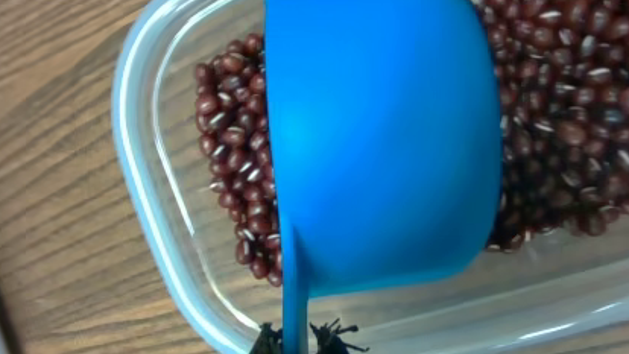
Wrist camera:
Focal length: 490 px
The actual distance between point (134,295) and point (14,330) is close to 7.6 cm.
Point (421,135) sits 9.7 cm from the camera.
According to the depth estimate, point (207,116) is 16.0 cm from the camera.
